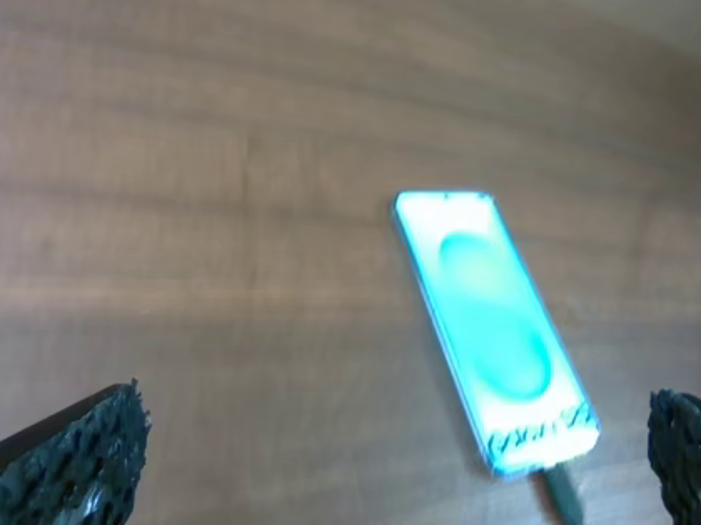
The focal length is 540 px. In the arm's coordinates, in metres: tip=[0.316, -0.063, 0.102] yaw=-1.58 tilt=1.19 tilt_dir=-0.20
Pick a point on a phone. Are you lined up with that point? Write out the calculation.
Phone: at (534, 424)
Where the gripper would land if lowered vertically: below the image
Gap right in the image: about 0.121 m
Gap up in the image: about 0.055 m
Image right, in the arm's axes = (cos(yaw), sin(yaw)) = (cos(-1.58), sin(-1.58)) = (-0.009, -1.000)
Image up, in the arm's axes = (-sin(yaw), cos(yaw)) = (1.000, -0.009)
Move = gap right * image right + gap up * image up = 0.121 * (-0.009, -1.000) + 0.055 * (1.000, -0.009) = (0.054, -0.121) m
New position = tip + move = (0.316, -0.063) + (0.054, -0.121) = (0.370, -0.184) m
Distance to move = sqrt(0.054^2 + (-0.121)^2) = 0.133 m
Lined up (within 0.02 m)? 0.133 >= 0.02, so no
